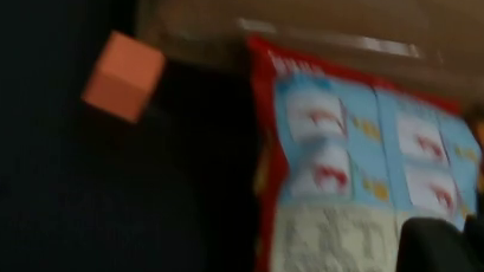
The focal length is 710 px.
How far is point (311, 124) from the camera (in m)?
0.411
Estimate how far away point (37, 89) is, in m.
0.457
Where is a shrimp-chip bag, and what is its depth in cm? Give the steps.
Location: (335, 199)
Edges: (257, 199), (477, 204)
Span in the image = √((477 − 257)² + (204 − 199)²) = 220 px
Real span ≈ 13.0 cm
Distance from the camera = focal length × real span / span in the image = 710 × 13.0 / 220 = 42.0 cm
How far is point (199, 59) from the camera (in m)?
0.507
